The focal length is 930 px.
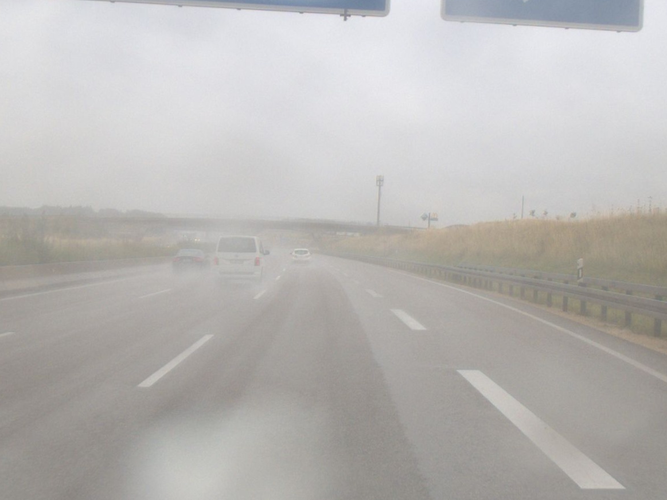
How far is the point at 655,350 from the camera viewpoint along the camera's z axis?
1417 cm

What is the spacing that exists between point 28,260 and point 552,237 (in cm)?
2255

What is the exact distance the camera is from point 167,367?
11.7 metres

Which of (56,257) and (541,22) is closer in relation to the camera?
(541,22)

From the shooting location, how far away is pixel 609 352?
45.3 feet

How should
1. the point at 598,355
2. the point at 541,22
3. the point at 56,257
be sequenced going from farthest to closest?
the point at 56,257, the point at 541,22, the point at 598,355

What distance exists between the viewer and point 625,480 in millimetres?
6180

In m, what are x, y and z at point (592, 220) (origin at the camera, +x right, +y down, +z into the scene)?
(4.99, -0.54, 17.73)

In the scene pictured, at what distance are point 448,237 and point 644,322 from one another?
4.92 m

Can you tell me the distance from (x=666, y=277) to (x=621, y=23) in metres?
14.2

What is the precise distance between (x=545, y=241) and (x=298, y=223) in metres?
4.80

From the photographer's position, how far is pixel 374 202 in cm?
1790

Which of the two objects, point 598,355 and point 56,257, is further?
point 56,257

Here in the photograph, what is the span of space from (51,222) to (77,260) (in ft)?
77.6

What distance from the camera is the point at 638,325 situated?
19370mm

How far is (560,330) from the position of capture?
58.0ft

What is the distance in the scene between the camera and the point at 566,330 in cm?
1749

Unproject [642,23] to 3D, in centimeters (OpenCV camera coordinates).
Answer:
(583, -409, 1735)

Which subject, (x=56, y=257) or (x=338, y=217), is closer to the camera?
(x=338, y=217)

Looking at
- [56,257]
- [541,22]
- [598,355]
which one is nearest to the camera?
[598,355]

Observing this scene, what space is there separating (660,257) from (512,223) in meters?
15.9

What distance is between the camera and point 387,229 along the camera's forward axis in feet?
58.6

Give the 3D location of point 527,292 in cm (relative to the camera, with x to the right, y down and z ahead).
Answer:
(708, 148, 3368)
